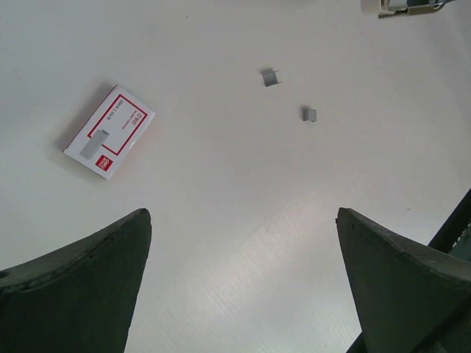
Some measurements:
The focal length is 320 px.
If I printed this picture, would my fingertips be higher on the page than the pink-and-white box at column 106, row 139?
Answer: No.
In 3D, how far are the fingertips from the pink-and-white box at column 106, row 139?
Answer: Close to 15.8 centimetres.
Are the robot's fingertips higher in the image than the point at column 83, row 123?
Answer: No.
